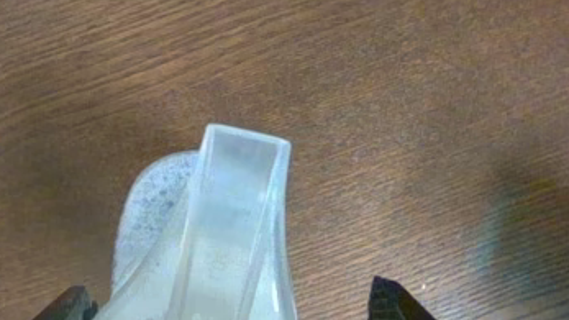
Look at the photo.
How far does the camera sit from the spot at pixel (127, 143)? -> The camera is 23.7 centimeters from the spot at pixel (127, 143).
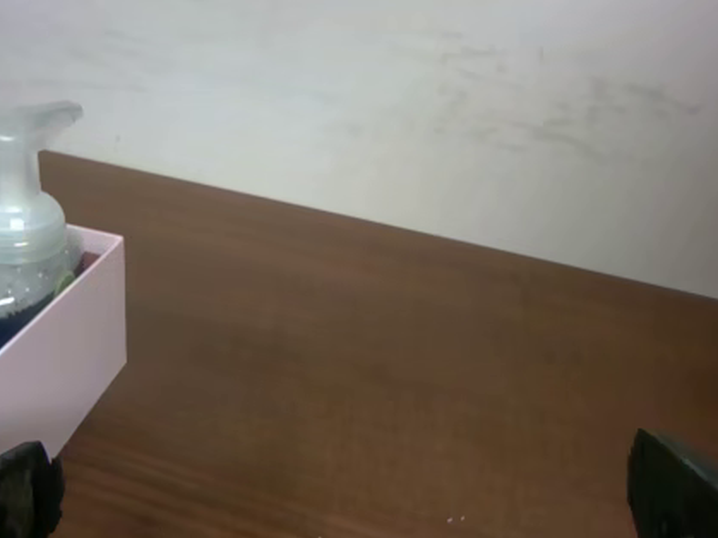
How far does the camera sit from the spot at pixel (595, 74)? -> The camera is 52.8 centimeters from the spot at pixel (595, 74).
